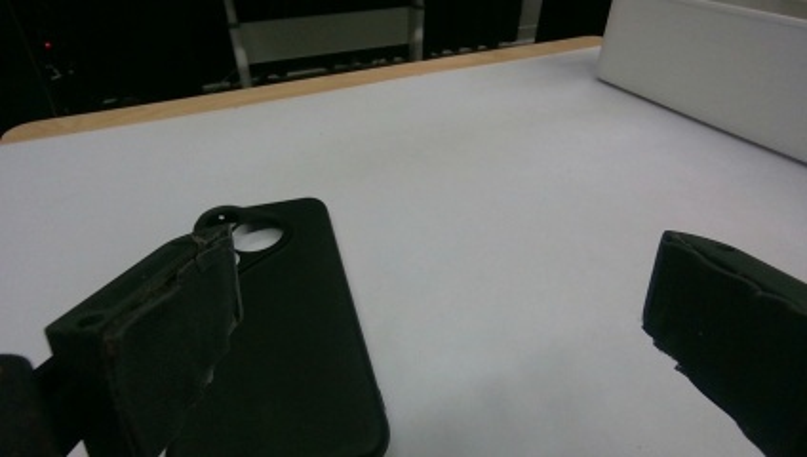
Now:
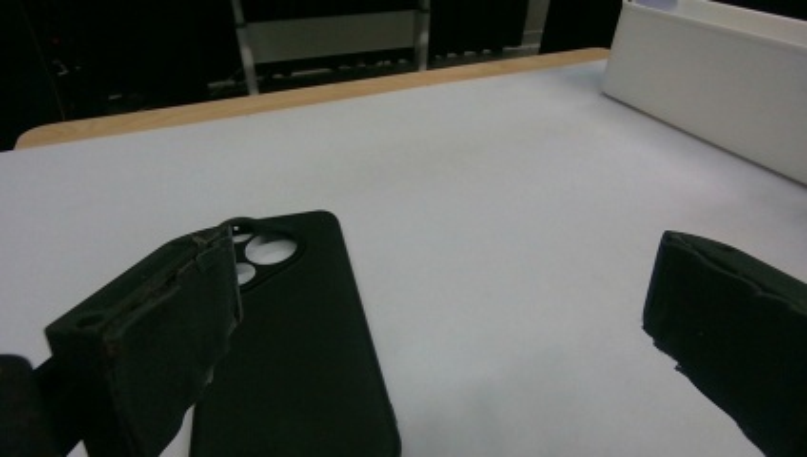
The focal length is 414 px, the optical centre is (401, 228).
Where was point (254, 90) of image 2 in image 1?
[247, 86]
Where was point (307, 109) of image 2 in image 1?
[297, 100]
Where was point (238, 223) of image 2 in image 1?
[223, 212]
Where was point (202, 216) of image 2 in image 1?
[187, 206]
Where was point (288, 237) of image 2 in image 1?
[274, 225]
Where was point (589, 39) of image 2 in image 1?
[584, 31]
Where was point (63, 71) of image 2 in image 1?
[57, 75]
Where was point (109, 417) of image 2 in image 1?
on the gripper
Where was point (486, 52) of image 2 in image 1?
[481, 48]
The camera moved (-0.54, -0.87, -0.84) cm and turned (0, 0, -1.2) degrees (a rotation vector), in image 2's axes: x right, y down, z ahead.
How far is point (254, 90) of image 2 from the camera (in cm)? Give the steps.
Same point in image 1: (247, 86)
Lens distortion: small
With the camera's turn undone = (247, 86) rotated by (0, 0, 1.2) degrees = (250, 83)
Disparity in y = 83 - 90 = -7 px, too small to triangulate
Depth by eye ≈ 160.2 cm
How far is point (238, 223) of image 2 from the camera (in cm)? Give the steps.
Same point in image 1: (223, 212)
Lens distortion: small
With the camera's turn undone = (223, 212) rotated by (0, 0, 1.2) degrees = (223, 208)
Disparity in x = 223 - 238 = -15 px
Pixels from centre = 223 - 401 = -178 px
Depth = (focal length · move right - pixels from centre · move ahead) / disparity = (414 · (-0.54) - (-178) · (-0.84)) / (-15) = (-223.56 - 149.52) / (-15) = -373.08 / (-15) = 24.9 cm
